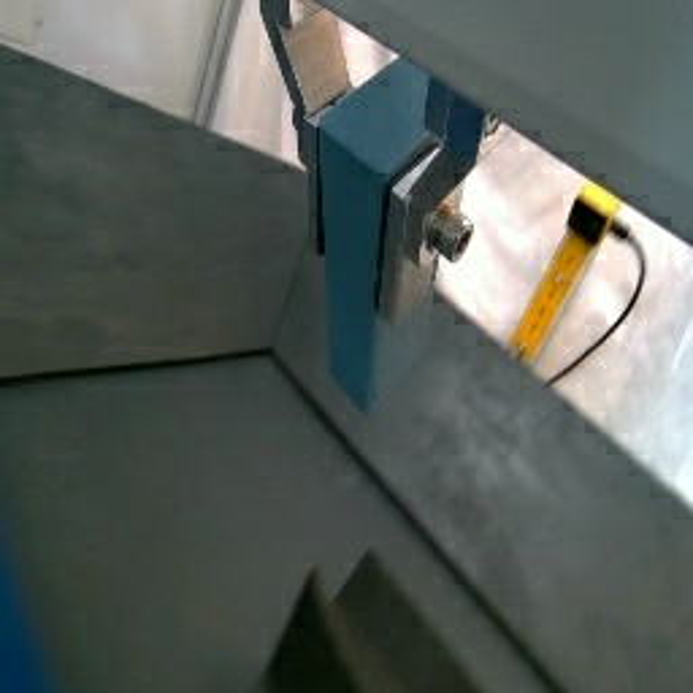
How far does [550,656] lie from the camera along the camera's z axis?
1.285 feet

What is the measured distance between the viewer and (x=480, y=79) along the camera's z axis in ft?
0.224

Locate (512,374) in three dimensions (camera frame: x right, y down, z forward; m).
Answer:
(0.211, 0.023, 0.512)

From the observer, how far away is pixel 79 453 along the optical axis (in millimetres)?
321

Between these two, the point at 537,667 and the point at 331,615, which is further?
the point at 537,667

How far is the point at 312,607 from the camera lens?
247mm

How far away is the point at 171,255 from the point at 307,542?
265 mm

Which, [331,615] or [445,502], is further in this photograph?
[445,502]

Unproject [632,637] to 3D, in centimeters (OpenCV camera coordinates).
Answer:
(27.3, 20.1, 39.1)

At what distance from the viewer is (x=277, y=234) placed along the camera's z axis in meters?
0.586

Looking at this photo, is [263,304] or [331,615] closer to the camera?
[331,615]

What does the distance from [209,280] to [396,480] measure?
27.4cm

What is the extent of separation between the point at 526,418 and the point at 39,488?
0.467 m

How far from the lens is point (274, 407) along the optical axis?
1.612 feet

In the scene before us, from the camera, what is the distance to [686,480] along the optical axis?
465mm

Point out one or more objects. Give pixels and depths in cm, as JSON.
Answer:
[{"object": "block", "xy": [369, 231], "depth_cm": 12.1}]

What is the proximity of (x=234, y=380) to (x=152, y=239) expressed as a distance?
0.143 m

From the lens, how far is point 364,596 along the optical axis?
33.0 cm
